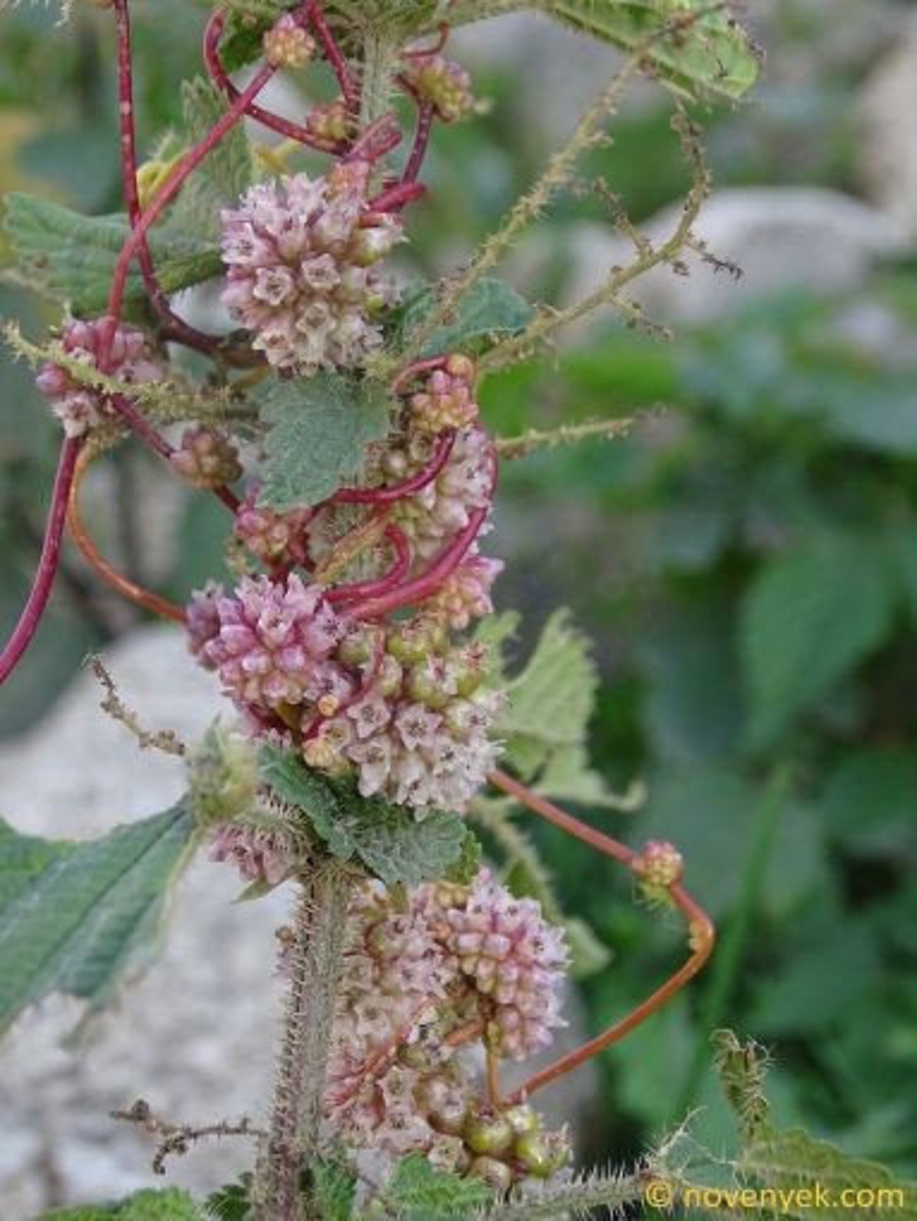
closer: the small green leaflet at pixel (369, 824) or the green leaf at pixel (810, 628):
the small green leaflet
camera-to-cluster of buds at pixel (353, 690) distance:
10.0 in
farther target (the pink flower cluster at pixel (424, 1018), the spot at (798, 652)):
the spot at (798, 652)
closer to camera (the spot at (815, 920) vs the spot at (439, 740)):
the spot at (439, 740)
